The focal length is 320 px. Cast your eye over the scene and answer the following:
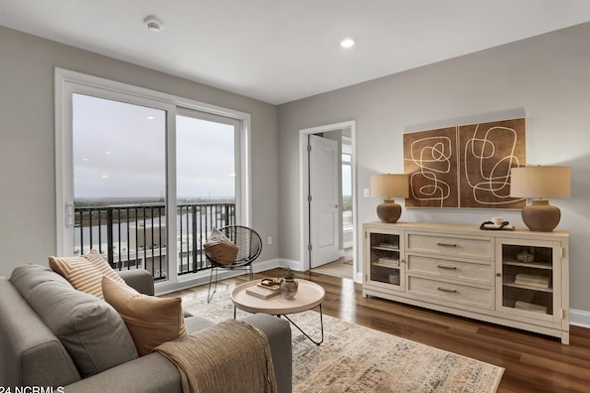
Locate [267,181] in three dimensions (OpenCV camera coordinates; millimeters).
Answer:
(-426, -238, 4921)

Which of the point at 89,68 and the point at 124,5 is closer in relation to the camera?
the point at 124,5

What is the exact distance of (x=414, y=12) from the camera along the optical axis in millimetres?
2518

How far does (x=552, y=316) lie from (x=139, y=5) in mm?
3992

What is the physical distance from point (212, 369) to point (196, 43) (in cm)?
286

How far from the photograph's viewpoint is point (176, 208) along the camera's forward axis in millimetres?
3839

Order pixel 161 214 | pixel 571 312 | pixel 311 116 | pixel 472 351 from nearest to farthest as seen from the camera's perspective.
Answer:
1. pixel 472 351
2. pixel 571 312
3. pixel 161 214
4. pixel 311 116

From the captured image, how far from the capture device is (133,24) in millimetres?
2642

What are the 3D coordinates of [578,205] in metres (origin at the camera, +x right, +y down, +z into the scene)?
(2.45, 0.08, 2.75)

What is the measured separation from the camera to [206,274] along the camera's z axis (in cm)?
423

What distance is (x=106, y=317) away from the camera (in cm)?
105

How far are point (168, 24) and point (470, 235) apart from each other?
3.21 m

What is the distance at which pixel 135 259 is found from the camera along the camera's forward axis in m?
3.72

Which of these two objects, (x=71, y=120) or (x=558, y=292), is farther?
(x=71, y=120)

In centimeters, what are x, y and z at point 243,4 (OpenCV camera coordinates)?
(-39, -145, 240)

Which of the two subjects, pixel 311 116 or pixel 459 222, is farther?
pixel 311 116

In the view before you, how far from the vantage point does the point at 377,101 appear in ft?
13.0

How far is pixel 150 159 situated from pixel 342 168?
337cm

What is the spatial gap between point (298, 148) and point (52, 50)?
3.05 m

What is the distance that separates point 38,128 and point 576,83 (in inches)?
187

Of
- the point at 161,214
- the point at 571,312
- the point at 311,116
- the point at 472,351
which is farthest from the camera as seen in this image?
the point at 311,116

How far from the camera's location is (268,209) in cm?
493

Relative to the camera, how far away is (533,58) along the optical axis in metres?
2.94
